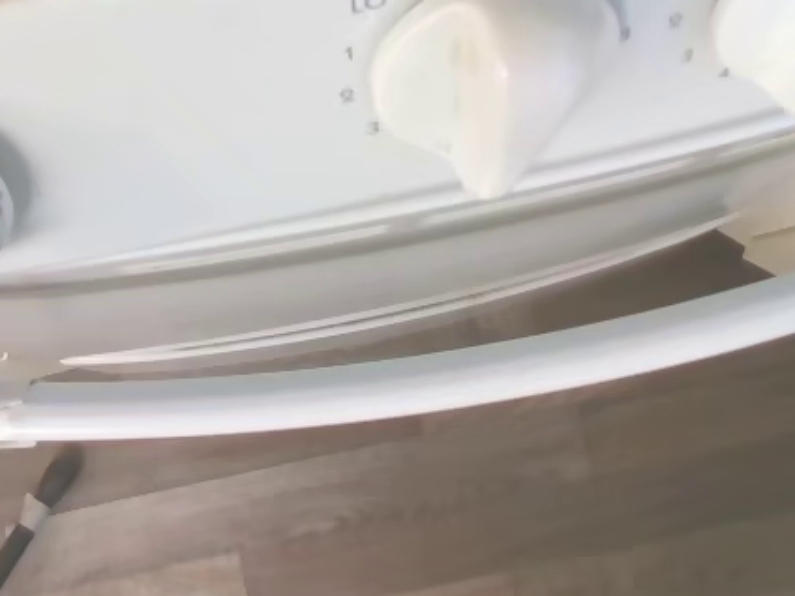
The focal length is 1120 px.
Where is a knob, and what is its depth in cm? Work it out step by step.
Pixel: (484, 68)
Edge pixels: (421, 2), (567, 117)
Size in the image = √((567 − 421)² + (117 − 2)²) = 186 px
True size ≈ 3.6 cm
Depth = focal length × true size / size in the image = 1120 × 3.6 / 186 = 21.7 cm
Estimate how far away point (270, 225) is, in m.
0.278
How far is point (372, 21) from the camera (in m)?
0.219
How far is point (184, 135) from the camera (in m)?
0.236
